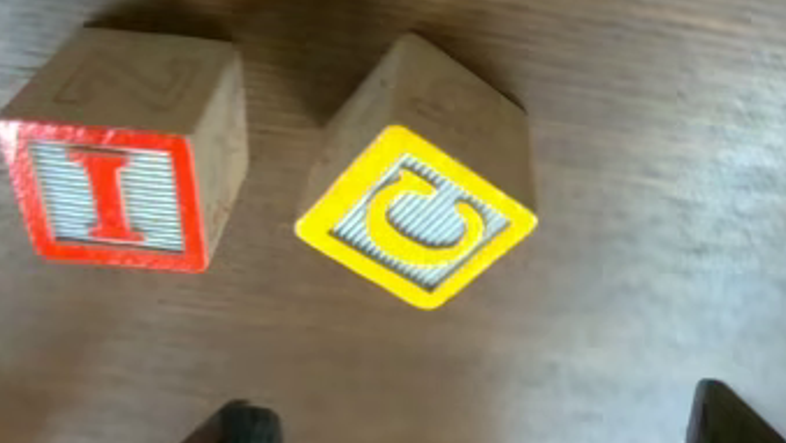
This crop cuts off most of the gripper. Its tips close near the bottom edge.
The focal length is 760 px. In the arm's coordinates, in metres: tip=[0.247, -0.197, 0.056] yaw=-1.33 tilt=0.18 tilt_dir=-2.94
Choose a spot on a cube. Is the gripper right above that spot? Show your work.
Cube: at (420, 191)
Going straight down, the gripper lands at: (453, 245)
Gap right in the picture: about -0.004 m
Gap up in the picture: about 0.011 m
Picture right, in the arm's axes = (cos(yaw), sin(yaw)) = (cos(-1.33), sin(-1.33)) = (0.238, -0.971)
Picture up, in the arm's axes = (-sin(yaw), cos(yaw)) = (0.971, 0.238)
Move = gap right * picture right + gap up * picture up = -0.004 * (0.238, -0.971) + 0.011 * (0.971, 0.238) = (0.010, 0.007) m
Target = tip + move = (0.247, -0.197) + (0.010, 0.007) = (0.257, -0.190) m
Length of the move = sqrt(0.010^2 + 0.007^2) = 0.012 m
Lined up (within 0.02 m)? 0.012 < 0.02, so yes
